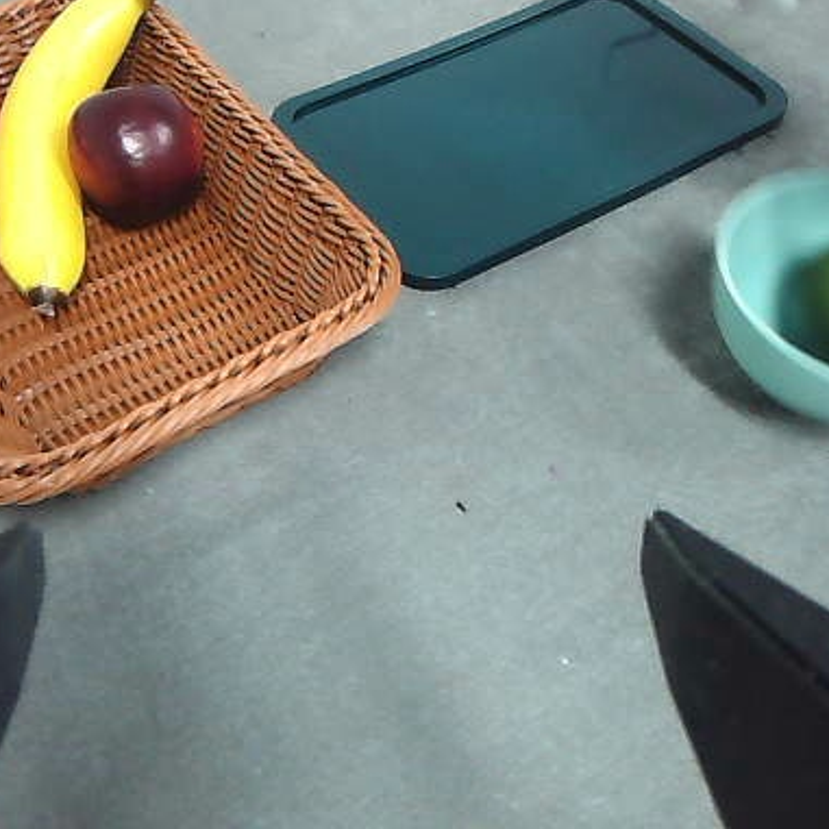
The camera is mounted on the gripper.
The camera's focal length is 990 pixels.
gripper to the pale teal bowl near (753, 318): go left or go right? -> right
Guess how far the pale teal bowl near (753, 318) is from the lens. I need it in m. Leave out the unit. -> 0.403
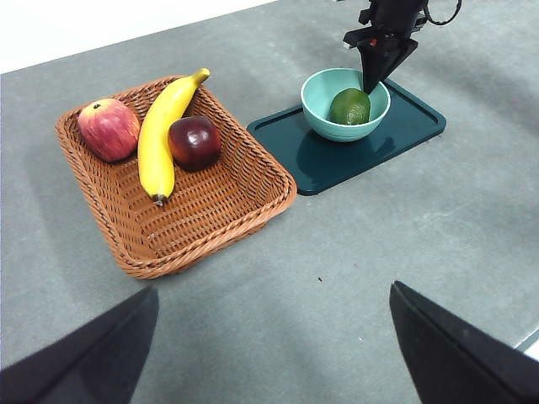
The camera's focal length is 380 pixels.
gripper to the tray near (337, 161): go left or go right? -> right
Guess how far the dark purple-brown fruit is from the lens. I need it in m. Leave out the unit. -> 0.459
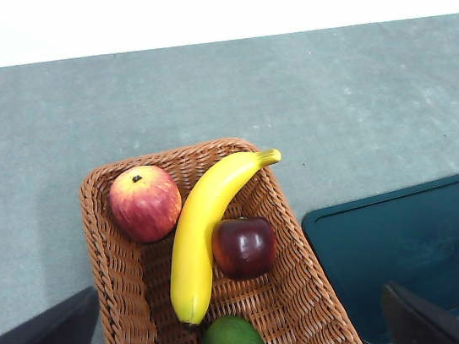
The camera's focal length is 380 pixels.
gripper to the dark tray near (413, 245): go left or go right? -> right
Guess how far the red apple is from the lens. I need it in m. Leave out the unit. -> 0.368
